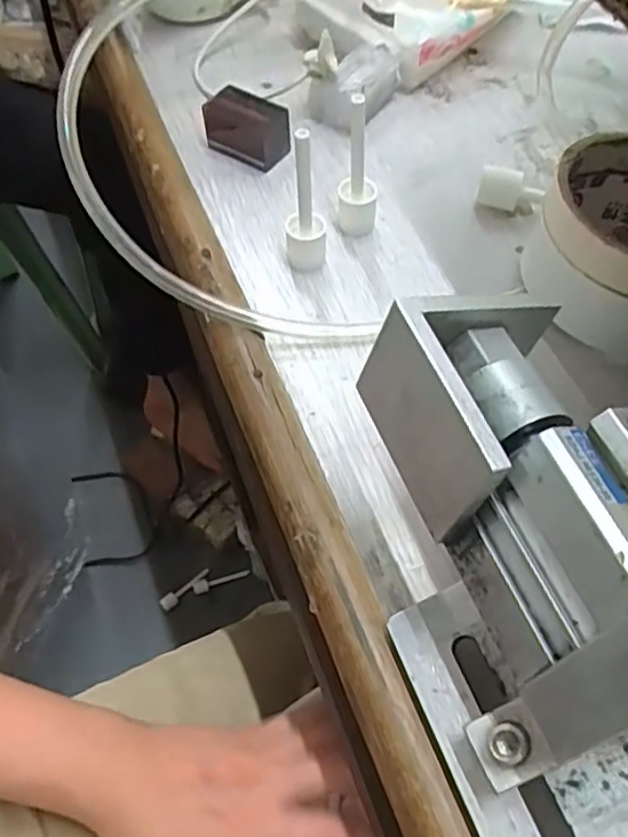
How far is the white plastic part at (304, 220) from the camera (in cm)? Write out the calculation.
Opposite edges: (299, 127), (308, 273)
True size ≈ 6.5 cm
Size in the image = √((308 - 299)² + (273 - 127)²) = 146 px
Focal length ≈ 690 px
Distance = focal length · true size / size in the image = 690 · 6.5 / 146 = 30.7 cm
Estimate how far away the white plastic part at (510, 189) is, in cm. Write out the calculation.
Opposite edges: (479, 183), (543, 200)
True size ≈ 3.3 cm
Size in the image = √((543 - 479)² + (200 - 183)²) = 66 px
Distance = focal length · true size / size in the image = 690 · 3.3 / 66 = 34.5 cm
